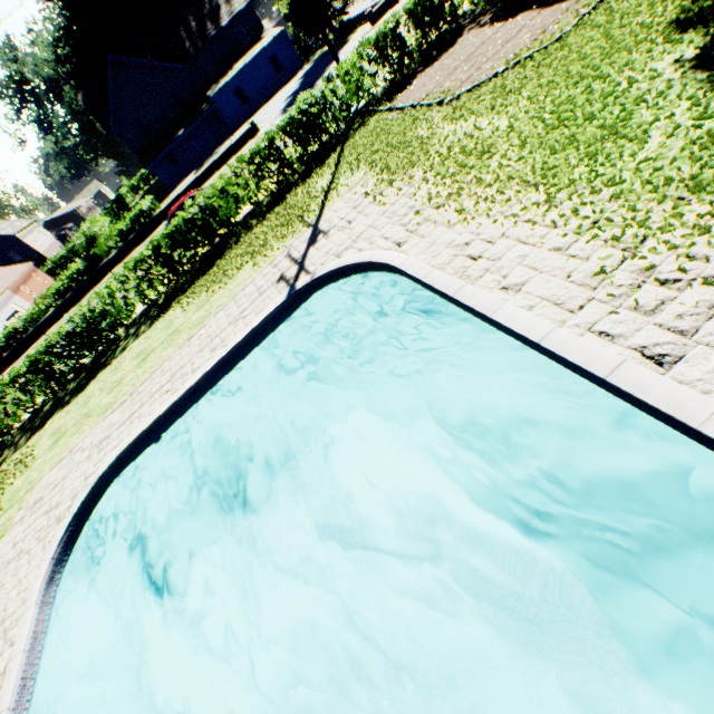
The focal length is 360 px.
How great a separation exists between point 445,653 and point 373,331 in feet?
22.8

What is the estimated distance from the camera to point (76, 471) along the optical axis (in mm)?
9664

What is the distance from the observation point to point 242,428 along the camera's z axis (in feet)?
33.3

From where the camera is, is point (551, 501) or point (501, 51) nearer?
point (551, 501)

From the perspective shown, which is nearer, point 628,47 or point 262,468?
point 628,47

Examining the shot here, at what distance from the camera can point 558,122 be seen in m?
6.79

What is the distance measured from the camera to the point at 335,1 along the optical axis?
3362 cm

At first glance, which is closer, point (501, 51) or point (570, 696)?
point (570, 696)

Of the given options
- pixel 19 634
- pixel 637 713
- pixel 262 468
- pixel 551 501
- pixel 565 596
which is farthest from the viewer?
pixel 262 468

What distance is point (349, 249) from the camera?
8.51 metres

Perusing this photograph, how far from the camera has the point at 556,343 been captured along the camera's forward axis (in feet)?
13.9

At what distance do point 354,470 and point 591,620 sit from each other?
4893 mm

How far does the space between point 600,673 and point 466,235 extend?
6418 mm

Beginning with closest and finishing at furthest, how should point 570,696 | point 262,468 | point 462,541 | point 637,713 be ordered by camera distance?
1. point 637,713
2. point 570,696
3. point 462,541
4. point 262,468

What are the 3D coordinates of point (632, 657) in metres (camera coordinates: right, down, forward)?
(3.29, 3.59, 4.27)

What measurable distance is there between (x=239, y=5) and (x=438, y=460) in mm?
52210

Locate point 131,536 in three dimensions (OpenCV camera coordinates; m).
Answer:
(-5.82, 4.62, 9.20)

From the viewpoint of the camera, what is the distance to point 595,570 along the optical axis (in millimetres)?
4914

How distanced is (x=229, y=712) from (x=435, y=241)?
31.4 ft

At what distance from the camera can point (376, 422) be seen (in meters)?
8.84

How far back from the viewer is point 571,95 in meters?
7.12

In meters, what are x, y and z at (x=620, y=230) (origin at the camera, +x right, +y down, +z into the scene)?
(3.47, -1.66, 4.69)

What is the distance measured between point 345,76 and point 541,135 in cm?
1023
